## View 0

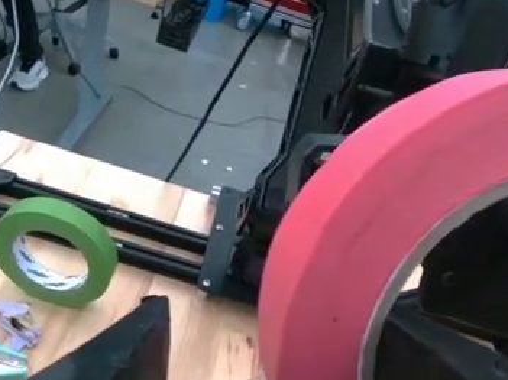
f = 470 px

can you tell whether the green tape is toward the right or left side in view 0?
left
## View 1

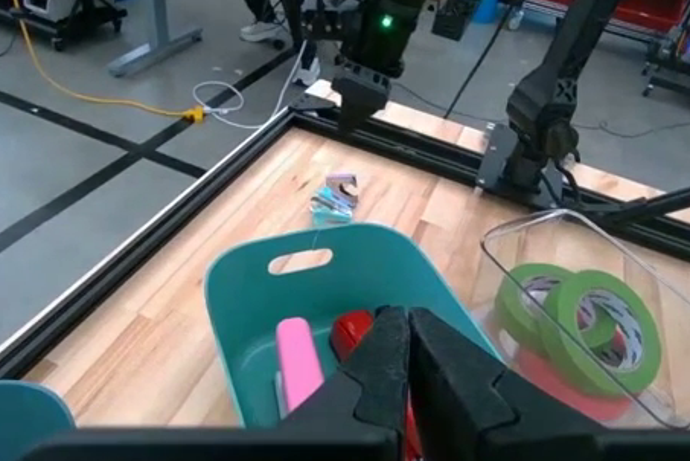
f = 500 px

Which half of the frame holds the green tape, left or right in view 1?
right
